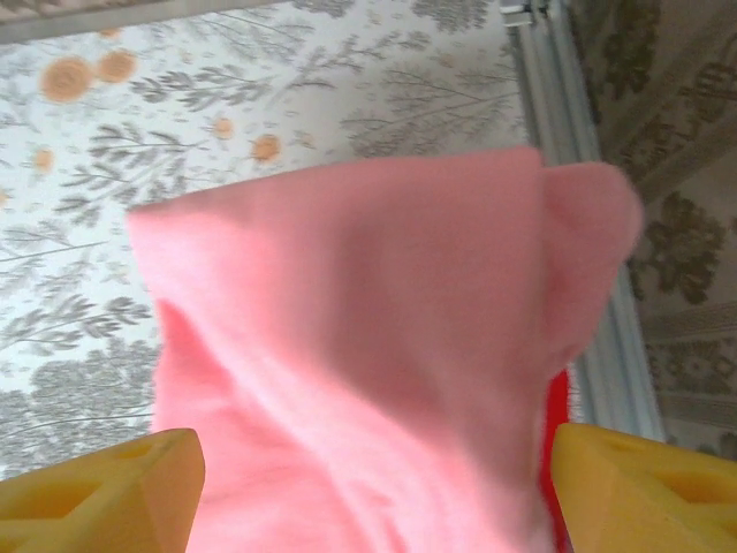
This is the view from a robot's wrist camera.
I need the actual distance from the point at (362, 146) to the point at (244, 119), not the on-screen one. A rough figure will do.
9cm
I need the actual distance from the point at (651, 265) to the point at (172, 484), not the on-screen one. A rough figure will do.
30cm
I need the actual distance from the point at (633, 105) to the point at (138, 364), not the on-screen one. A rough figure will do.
37cm
